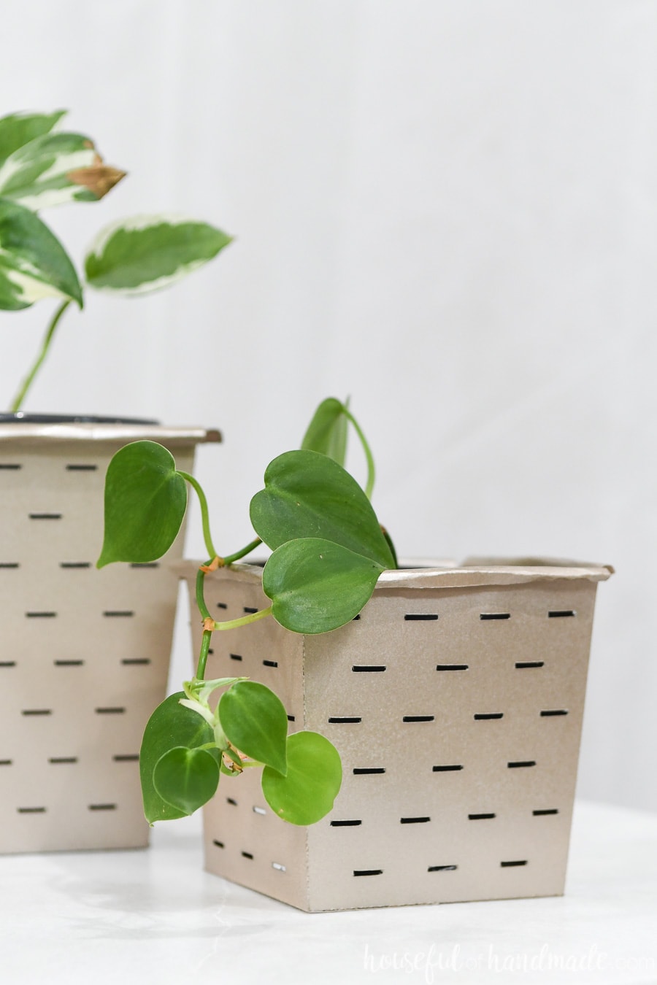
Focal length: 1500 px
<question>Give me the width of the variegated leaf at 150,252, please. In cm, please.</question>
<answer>3</answer>
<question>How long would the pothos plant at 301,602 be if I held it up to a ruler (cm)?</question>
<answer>15</answer>
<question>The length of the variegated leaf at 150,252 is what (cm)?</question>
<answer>7</answer>
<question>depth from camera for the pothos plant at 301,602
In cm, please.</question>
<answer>53</answer>
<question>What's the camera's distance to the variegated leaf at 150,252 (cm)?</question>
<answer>67</answer>
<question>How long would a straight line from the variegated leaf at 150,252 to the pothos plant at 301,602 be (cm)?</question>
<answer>22</answer>
